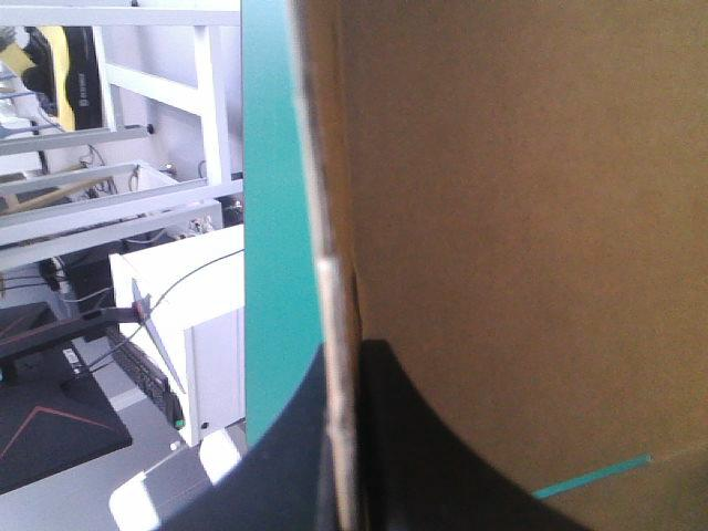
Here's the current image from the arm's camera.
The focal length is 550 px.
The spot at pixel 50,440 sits 48.1 in from the camera.
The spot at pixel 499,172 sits 6.6 in from the camera.
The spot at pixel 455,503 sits 2.5 in from the camera.
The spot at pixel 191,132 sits 84.5 in from the camera.
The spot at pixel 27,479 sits 44.7 in from the camera.
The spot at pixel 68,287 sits 79.2 in from the camera.
